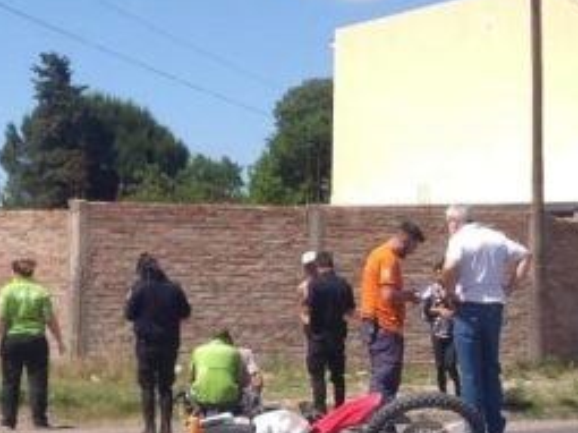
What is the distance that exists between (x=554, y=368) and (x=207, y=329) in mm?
4925

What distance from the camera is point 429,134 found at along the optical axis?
144 ft

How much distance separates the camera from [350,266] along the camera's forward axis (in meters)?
24.8

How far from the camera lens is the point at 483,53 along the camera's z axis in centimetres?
4246

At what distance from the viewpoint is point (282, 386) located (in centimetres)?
2190

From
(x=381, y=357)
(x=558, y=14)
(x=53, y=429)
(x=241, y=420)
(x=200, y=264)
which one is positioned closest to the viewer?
(x=241, y=420)

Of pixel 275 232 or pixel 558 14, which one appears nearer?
pixel 275 232

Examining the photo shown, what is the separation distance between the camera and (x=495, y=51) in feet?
138

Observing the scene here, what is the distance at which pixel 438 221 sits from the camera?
2552 centimetres

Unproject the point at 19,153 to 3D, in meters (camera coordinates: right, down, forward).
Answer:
(-11.37, -2.66, 75.16)

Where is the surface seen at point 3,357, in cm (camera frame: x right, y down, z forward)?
(-253, 125, 1570)

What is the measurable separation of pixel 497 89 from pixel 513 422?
85.0 ft

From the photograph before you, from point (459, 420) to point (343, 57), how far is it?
3640cm

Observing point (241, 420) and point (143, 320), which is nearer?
point (241, 420)

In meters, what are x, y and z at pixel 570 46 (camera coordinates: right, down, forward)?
(6.48, -3.92, 40.49)

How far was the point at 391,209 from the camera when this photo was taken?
1019 inches

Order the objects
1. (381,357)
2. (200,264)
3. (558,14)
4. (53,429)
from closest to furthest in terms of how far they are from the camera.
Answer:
(381,357)
(53,429)
(200,264)
(558,14)

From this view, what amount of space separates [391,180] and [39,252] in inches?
793

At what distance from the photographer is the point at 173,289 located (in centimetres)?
1521

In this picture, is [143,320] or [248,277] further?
[248,277]

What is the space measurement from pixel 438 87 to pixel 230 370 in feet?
107

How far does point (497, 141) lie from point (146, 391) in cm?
2803

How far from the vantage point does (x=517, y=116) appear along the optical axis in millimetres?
41702
